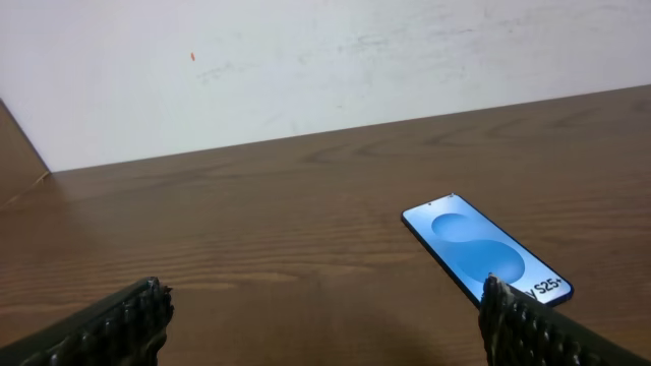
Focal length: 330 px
Left of the end effector or right of it, where's the phone?
right
Measured only along the gripper's pointing direction, how far away from the fingertips is the phone?
18.2 cm
